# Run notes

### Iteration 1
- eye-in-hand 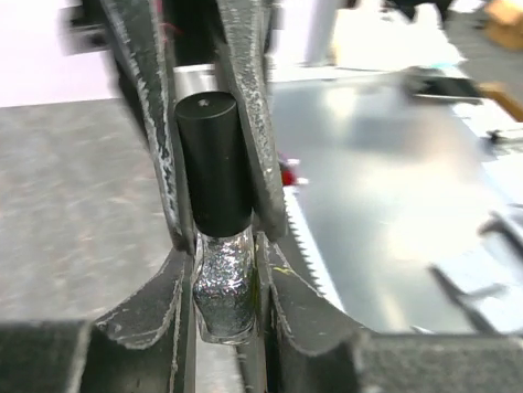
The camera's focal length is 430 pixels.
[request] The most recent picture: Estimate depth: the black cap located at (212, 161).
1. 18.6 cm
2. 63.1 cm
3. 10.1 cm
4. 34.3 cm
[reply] 3

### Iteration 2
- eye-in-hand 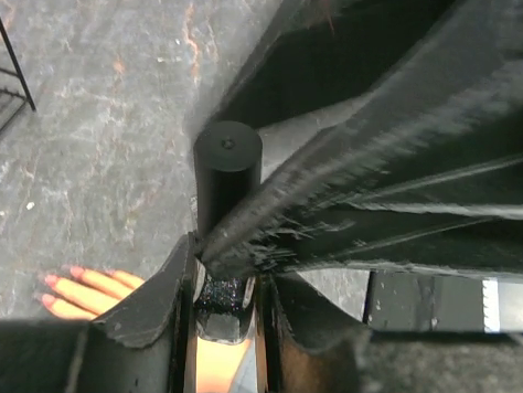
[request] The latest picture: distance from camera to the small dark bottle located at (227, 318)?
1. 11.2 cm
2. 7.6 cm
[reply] 1
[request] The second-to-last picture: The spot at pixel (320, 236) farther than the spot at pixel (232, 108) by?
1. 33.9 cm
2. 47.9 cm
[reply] 2
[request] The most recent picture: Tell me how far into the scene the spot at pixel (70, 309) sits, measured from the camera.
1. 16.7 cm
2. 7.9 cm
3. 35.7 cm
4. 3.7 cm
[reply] 3
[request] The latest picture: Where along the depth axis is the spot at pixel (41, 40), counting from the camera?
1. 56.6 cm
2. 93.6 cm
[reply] 1
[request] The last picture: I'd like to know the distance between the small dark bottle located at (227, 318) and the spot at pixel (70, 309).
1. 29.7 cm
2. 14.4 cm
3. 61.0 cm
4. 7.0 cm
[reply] 1
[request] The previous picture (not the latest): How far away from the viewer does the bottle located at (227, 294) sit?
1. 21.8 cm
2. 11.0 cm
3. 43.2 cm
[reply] 2
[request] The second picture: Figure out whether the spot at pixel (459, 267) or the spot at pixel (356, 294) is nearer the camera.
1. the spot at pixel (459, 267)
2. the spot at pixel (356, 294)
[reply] 1
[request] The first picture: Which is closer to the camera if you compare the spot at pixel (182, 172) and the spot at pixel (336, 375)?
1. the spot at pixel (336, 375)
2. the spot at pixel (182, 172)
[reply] 1
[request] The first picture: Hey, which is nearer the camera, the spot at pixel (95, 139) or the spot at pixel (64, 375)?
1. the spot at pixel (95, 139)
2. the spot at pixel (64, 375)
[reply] 2
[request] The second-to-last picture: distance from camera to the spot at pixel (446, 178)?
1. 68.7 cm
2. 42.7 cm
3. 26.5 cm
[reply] 1
